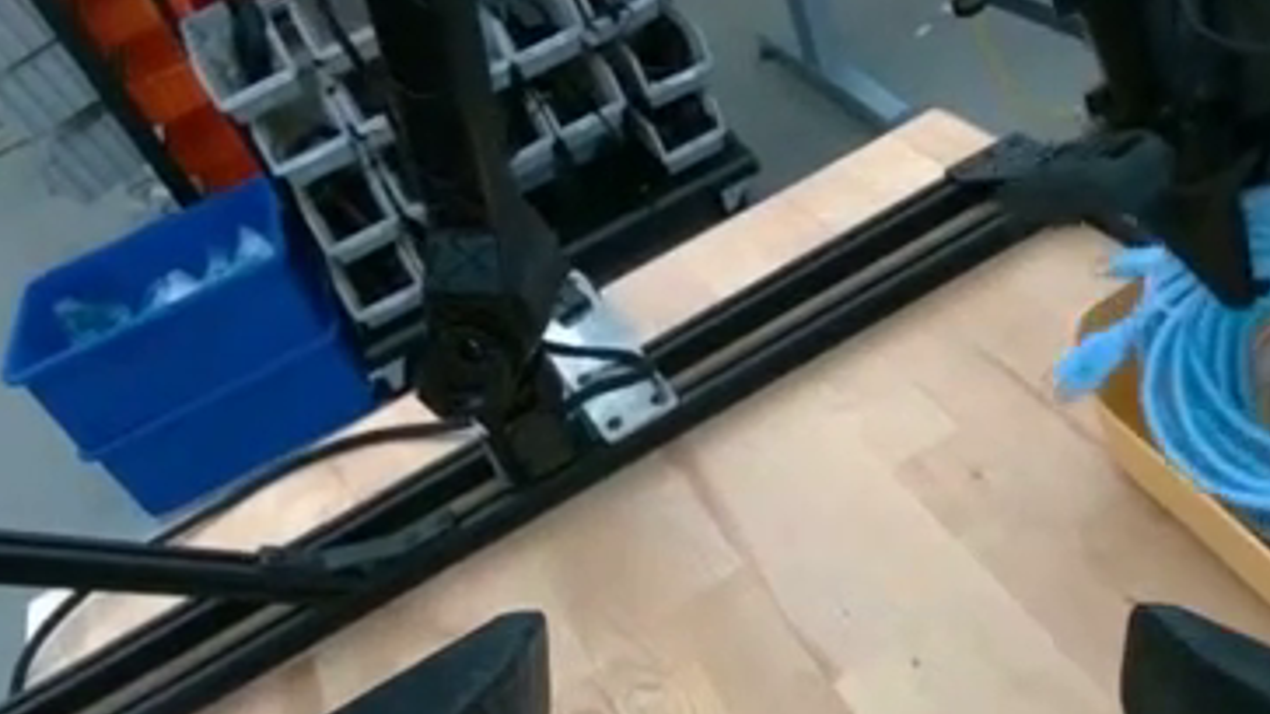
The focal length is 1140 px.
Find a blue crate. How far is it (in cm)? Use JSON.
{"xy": [176, 344], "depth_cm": 211.2}
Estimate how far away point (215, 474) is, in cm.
227.3
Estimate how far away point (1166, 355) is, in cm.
49.9
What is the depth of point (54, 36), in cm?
224.6
